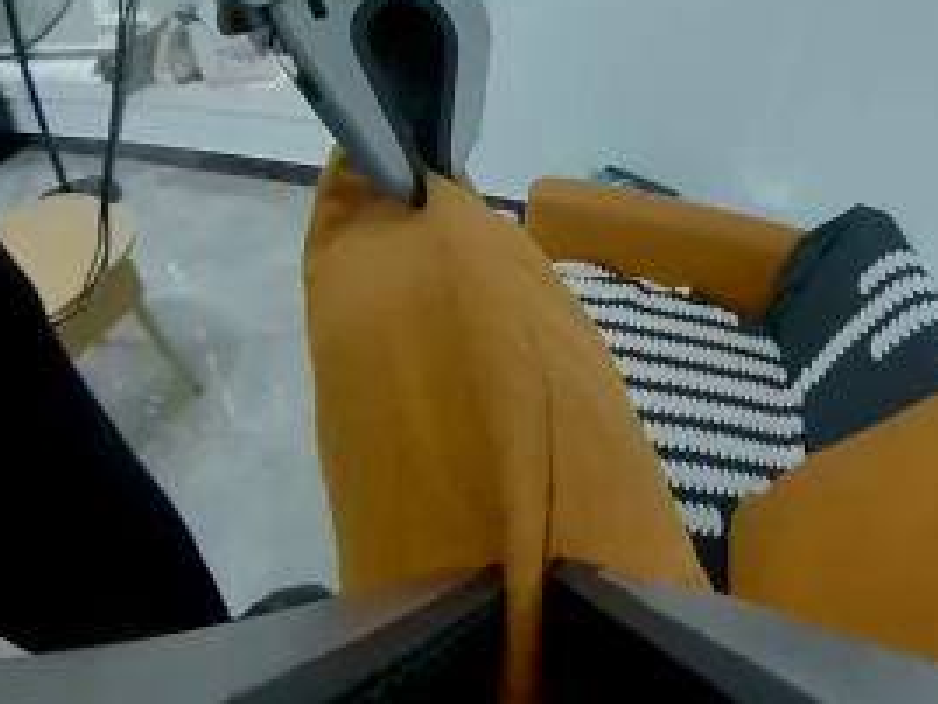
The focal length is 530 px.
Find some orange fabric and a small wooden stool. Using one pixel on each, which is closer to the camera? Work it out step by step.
Orange fabric: pixel (663, 239), depth ≈ 106.2 cm
Small wooden stool: pixel (64, 246), depth ≈ 81.1 cm
Compare the depths: 81.1 < 106.2
Closer to the camera: small wooden stool
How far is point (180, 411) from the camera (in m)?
1.129
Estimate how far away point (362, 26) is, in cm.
20.5
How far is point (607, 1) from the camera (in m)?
1.397
